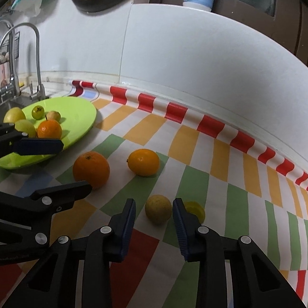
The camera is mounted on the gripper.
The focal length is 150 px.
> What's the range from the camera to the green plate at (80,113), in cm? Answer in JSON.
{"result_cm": 23.9}
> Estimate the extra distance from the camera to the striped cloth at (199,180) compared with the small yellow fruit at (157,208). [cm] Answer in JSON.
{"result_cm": 6.3}
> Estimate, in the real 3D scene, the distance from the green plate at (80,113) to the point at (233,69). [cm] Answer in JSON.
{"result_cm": 29.4}
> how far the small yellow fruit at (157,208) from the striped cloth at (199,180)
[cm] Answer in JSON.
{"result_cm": 8.7}
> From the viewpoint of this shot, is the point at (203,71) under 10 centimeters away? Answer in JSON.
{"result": false}
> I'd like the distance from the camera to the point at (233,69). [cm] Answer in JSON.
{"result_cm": 20.7}
